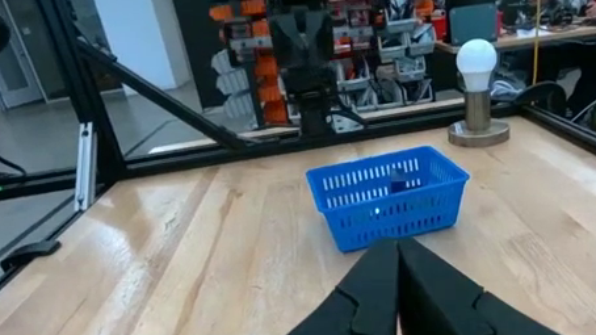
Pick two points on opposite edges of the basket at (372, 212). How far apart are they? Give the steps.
Actual size ≈ 15.0 cm
Edges: (322, 212), (467, 176)
Size in pixels = √((467 - 322)² + (212 - 176)²) = 149 px
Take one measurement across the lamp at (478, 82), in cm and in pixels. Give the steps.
Actual size ≈ 15.9 cm
Edges: (478, 40), (478, 146)
Size in pixels = 146 - 40 = 106 px
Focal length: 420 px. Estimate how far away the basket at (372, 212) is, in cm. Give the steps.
Depth = focal length × actual size / size in pixels = 420 × 15.0 / 149 = 42.3 cm
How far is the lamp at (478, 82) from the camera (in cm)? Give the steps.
Depth = focal length × actual size / size in pixels = 420 × 15.9 / 106 = 63.0 cm
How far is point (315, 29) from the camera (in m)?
0.50
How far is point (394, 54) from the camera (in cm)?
228.7
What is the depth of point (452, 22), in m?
2.21
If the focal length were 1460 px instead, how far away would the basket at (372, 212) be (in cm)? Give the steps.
Depth = focal length × actual size / size in pixels = 1460 × 15.0 / 149 = 147.0 cm
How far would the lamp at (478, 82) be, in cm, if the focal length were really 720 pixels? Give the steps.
Depth = focal length × actual size / size in pixels = 720 × 15.9 / 106 = 108.0 cm
